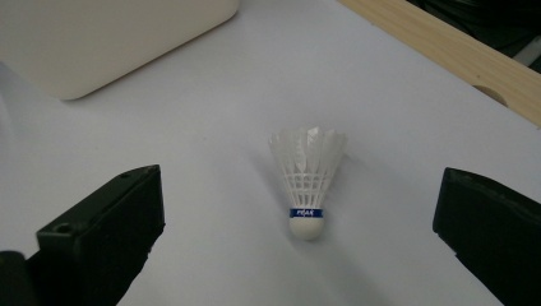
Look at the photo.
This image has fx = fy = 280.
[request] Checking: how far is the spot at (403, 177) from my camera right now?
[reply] About 23.6 cm.
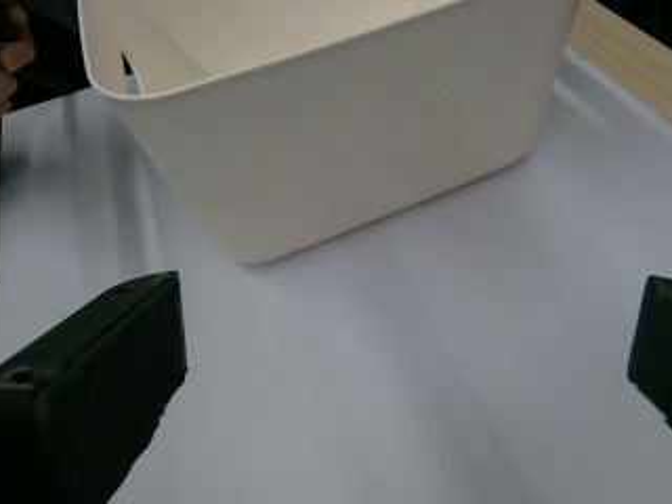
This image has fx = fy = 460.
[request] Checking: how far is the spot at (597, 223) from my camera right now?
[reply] About 29.1 cm.
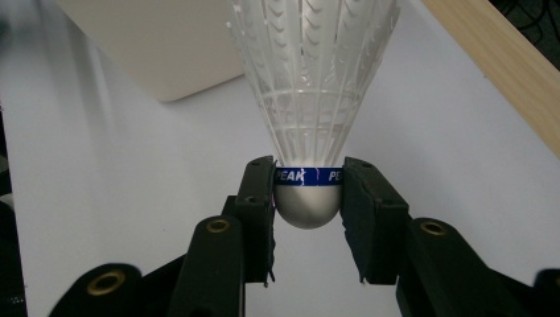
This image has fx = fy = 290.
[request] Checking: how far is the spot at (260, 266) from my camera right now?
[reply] About 7.5 cm.
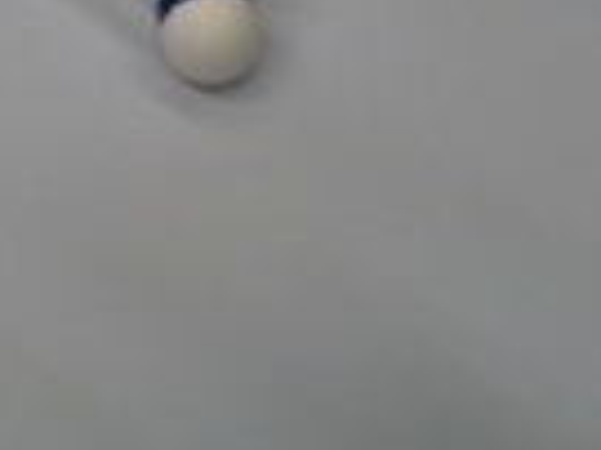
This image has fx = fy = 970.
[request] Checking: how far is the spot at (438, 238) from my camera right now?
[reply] About 22.2 cm.
